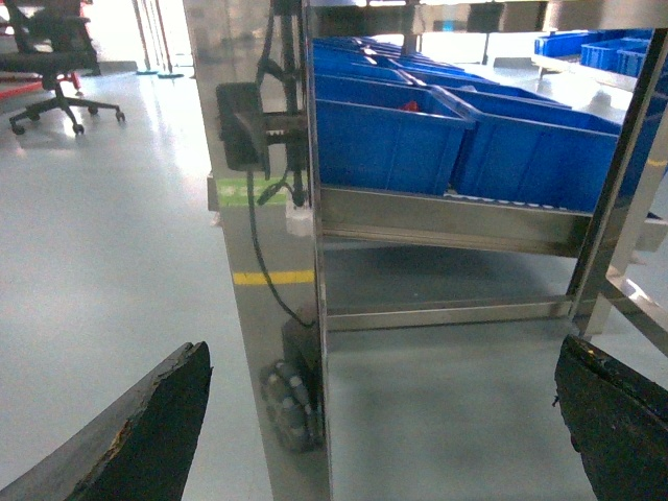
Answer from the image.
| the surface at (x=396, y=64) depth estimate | 1765 millimetres |
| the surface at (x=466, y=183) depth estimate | 884 millimetres |
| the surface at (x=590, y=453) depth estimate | 90 millimetres |
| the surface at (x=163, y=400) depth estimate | 79 millimetres |
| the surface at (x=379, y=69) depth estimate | 1464 millimetres |
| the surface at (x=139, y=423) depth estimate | 71 millimetres |
